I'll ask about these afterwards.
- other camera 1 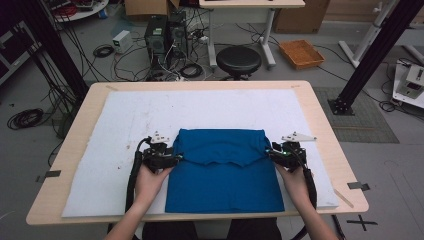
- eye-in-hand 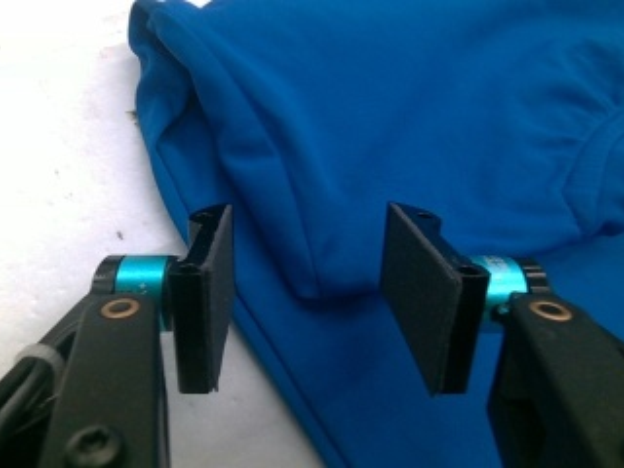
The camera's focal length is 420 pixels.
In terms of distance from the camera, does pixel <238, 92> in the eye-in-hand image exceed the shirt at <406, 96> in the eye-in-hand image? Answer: No
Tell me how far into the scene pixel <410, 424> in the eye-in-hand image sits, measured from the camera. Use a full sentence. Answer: Pixel <410, 424> in the eye-in-hand image lies at roughly 109 millimetres from the camera.
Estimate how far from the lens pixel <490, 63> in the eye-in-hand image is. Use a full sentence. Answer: Measured from the camera, pixel <490, 63> in the eye-in-hand image is 175 millimetres away.
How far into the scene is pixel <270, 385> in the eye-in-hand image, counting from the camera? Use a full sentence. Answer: Relative to the camera, pixel <270, 385> in the eye-in-hand image sits at a depth of 104 millimetres.
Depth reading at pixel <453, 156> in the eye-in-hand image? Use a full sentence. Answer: Pixel <453, 156> in the eye-in-hand image sits 144 millimetres from the camera.
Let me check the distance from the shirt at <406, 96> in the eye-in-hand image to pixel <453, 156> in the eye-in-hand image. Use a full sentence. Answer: Taking depth into account, the shirt at <406, 96> in the eye-in-hand image and pixel <453, 156> in the eye-in-hand image are 27 millimetres apart.
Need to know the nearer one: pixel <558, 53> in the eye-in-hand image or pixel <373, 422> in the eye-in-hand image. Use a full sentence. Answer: Measured from the camera, the closer of pixel <558, 53> in the eye-in-hand image and pixel <373, 422> in the eye-in-hand image is pixel <373, 422> in the eye-in-hand image.
